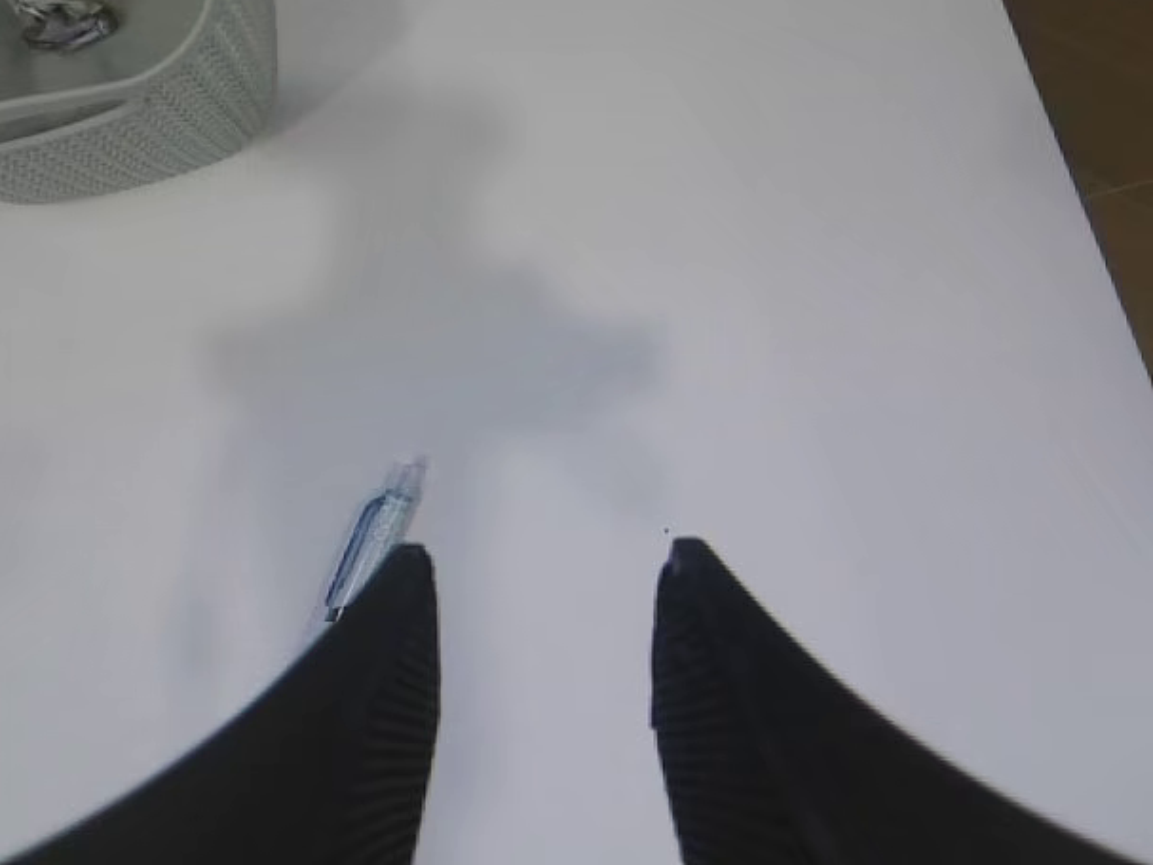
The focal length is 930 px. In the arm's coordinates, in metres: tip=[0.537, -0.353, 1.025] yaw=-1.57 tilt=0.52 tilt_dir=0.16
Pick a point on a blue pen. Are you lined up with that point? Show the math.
Blue pen: pixel (382, 523)
Going straight down, the gripper lands at: (585, 492)
Gap right in the image ≈ -0.076 m
Gap up in the image ≈ -0.010 m
Image right, in the arm's axes = (cos(yaw), sin(yaw)) = (cos(-1.57), sin(-1.57)) = (0.001, -1.000)
Image up, in the arm's axes = (-sin(yaw), cos(yaw)) = (1.000, 0.001)
Move = gap right × image right + gap up × image up = -0.076 × (0.001, -1.000) + (-0.010) × (1.000, 0.001) = (-0.010, 0.076) m
New position = tip + move = (0.537, -0.353) + (-0.010, 0.076) = (0.527, -0.277) m
Length of the move = √((-0.010)² + 0.076²) = 0.077 m
Lined up (within 0.02 m)? 0.077 ≥ 0.02, so no
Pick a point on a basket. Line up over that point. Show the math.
Basket: pixel (137, 109)
Going straight down, the gripper lands at: (585, 492)
Gap right in the image ≈ -0.146 m
Gap up in the image ≈ 0.131 m
Image right, in the arm's axes = (cos(yaw), sin(yaw)) = (cos(-1.57), sin(-1.57)) = (0.001, -1.000)
Image up, in the arm's axes = (-sin(yaw), cos(yaw)) = (1.000, 0.001)
Move = gap right × image right + gap up × image up = -0.146 × (0.001, -1.000) + 0.131 × (1.000, 0.001) = (0.131, 0.146) m
New position = tip + move = (0.537, -0.353) + (0.131, 0.146) = (0.668, -0.207) m
Length of the move = √(0.131² + 0.146²) = 0.196 m
Already lined up (within 0.02 m)? 0.196 ≥ 0.02, so no
